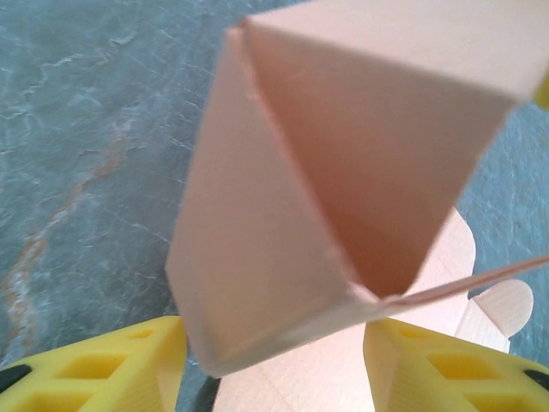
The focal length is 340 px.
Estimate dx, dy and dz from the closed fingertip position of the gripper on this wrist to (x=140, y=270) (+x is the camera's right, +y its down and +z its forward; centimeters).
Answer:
(-5.3, -0.9, 3.9)

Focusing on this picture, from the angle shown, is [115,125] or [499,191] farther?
[499,191]

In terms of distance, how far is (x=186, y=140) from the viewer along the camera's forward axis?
6.40 inches

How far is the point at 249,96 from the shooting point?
52mm

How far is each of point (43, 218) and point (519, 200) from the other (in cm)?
36.7

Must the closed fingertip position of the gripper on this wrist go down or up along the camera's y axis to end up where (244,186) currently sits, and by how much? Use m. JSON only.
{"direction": "up", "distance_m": 0.038}

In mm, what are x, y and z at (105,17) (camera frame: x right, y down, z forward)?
(-81, -92, 163)

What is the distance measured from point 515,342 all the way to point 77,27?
1.070 ft

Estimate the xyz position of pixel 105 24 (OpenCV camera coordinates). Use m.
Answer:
(-0.080, -0.088, 0.162)

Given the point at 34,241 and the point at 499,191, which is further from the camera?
the point at 499,191

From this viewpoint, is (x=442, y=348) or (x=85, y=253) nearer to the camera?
(x=442, y=348)

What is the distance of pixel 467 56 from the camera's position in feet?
0.136

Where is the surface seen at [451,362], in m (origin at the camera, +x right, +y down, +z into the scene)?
(0.039, 0.033, 0.071)

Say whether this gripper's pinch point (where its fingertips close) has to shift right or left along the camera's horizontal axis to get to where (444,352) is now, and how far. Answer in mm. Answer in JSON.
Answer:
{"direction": "right", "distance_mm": 36}

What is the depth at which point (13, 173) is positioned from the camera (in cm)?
12.3

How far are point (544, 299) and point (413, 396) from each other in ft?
0.946

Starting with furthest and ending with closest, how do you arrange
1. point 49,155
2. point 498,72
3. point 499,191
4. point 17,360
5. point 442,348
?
point 499,191, point 49,155, point 17,360, point 442,348, point 498,72

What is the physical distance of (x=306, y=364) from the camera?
153 millimetres

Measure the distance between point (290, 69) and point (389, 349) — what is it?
0.211ft

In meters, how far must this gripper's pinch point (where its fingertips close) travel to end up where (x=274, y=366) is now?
0.061

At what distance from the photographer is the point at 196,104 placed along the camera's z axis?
0.566 feet

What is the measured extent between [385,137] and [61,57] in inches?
6.19

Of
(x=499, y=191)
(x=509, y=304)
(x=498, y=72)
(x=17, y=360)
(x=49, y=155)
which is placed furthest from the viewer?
(x=499, y=191)

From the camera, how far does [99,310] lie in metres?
0.122

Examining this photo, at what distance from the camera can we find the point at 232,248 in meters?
0.069

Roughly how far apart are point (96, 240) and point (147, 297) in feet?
0.096

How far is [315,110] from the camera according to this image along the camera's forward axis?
0.164 ft
